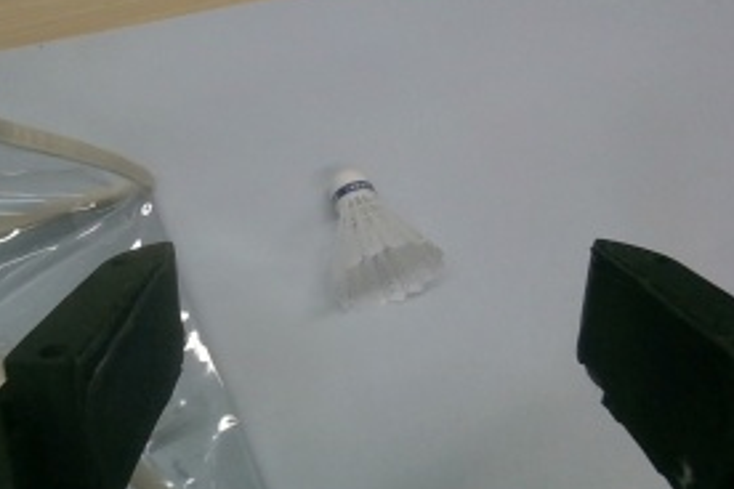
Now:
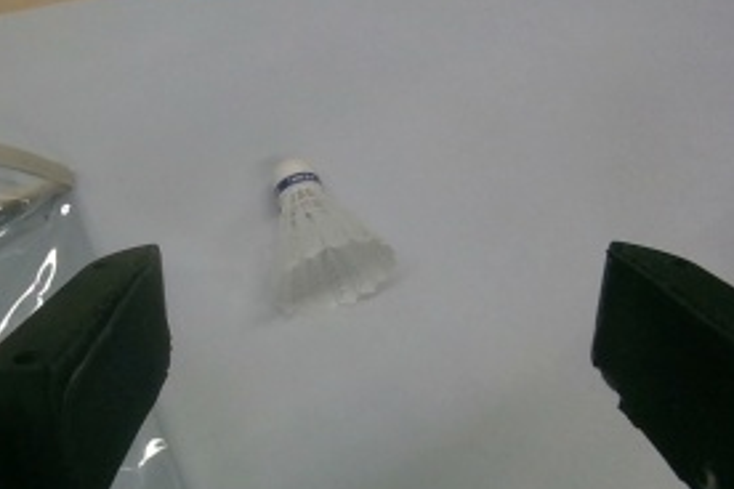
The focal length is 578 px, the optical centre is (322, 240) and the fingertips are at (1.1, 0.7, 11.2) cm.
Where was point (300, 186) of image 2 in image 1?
[357, 194]
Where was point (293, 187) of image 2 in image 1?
[351, 194]
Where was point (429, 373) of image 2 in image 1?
[470, 366]
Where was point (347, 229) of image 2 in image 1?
[400, 233]
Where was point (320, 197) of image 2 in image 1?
[375, 204]
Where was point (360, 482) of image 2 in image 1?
[408, 463]
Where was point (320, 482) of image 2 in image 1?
[372, 461]
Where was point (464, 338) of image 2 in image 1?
[501, 335]
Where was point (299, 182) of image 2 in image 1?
[356, 189]
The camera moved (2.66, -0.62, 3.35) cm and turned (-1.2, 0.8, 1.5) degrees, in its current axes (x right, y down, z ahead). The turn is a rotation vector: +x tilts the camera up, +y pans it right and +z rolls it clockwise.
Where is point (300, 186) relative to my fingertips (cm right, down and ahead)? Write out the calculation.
Same point in image 1: (357, 194)
Lens distortion: small
With the camera's turn undone = (357, 194) rotated by (1.2, -0.8, -1.5) degrees = (348, 181)
Disparity in x = 348 - 300 = 48 px
Pixels from centre = 348 - 322 = 26 px
Depth = (focal length * move right - pixels from centre * move ahead) / disparity = (578 * 2.66 - 26 * 3.35) / 48 = (1537.48 - 87.1) / 48 = 1450.38 / 48 = 30.2 cm
Right of the camera = (x - centre x) * depth / focal length = (300 - 322) * 30.2 / 578 = -1.1 cm
Down from the camera = (y - centre y) * depth / focal length = (186 - 240) * 30.2 / 578 = -2.8 cm
From the fingertips = (right, down, depth) - fingertips = (-1.1, -2.8, 30.2) - (1.1, 0.7, 11.2) = (-2.2, -3.5, 19.0) cm
Between the fingers? no
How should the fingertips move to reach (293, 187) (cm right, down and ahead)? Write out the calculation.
Same point in image 1: (351, 194)
Lens distortion: small
With the camera's turn undone = (351, 194) rotated by (1.2, -0.8, -1.5) degrees = (342, 181)
Disparity in x = 342 - 293 = 49 px
Pixels from centre = 342 - 322 = 20 px
Depth = (focal length * move right - pixels from centre * move ahead) / disparity = (578 * 2.66 - 20 * 3.35) / 49 = (1537.48 - 67) / 49 = 1470.48 / 49 = 30.0 cm
Right of the camera = (x - centre x) * depth / focal length = (293 - 322) * 30.0 / 578 = -1.5 cm
Down from the camera = (y - centre y) * depth / focal length = (187 - 240) * 30.0 / 578 = -2.8 cm
From the fingertips = (right, down, depth) - fingertips = (-1.5, -2.8, 30.0) - (1.1, 0.7, 11.2) = (-2.6, -3.5, 18.8) cm
Between the fingers? no
